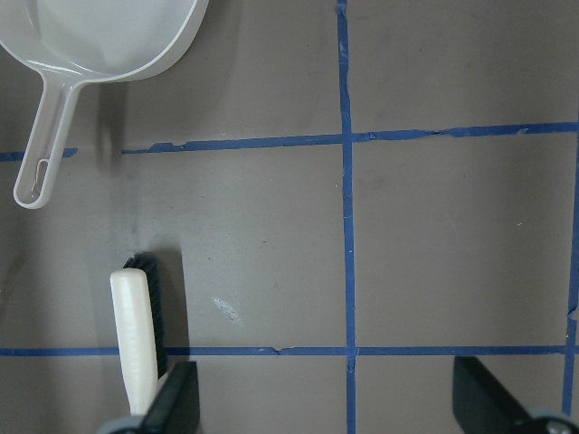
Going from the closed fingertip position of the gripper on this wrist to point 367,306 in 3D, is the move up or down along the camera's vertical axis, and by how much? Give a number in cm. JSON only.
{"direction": "down", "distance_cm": 4.2}

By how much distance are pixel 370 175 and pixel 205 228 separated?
19.1 centimetres

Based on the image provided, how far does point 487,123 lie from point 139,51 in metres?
0.373

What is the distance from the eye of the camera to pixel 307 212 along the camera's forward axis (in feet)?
1.515

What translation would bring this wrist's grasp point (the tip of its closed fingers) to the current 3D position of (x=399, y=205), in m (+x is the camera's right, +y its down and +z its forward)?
(0.104, -0.070, 0.292)

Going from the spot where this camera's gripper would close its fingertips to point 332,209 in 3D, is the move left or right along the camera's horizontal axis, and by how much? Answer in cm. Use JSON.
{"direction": "right", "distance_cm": 3.3}

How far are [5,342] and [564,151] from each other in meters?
0.677

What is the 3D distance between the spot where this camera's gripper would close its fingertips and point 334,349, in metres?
0.338

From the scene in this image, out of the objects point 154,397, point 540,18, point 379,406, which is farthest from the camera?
point 379,406

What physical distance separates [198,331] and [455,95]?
384 mm

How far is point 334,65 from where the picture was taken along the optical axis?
0.436 meters

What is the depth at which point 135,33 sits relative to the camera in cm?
44.8

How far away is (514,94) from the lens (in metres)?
0.426

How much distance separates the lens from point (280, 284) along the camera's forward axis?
477mm

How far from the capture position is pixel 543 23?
1.354 ft

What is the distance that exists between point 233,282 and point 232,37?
267mm

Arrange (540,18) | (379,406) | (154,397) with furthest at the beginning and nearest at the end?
1. (379,406)
2. (154,397)
3. (540,18)

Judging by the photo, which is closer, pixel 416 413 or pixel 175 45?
pixel 175 45

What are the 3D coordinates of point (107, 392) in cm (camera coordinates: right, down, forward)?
(-22.6, 21.6, 51.5)

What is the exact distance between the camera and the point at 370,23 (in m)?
0.427

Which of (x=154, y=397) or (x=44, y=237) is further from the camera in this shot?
(x=44, y=237)

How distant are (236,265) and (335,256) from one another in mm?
112

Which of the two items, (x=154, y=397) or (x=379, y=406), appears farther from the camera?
(x=379, y=406)

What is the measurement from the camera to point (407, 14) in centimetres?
42.3

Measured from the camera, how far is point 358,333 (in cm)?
47.7

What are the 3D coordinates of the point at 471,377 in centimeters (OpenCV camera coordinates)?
(5.6, 5.0, 13.0)

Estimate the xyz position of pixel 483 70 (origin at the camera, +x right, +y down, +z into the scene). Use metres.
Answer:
(0.194, -0.148, 0.425)
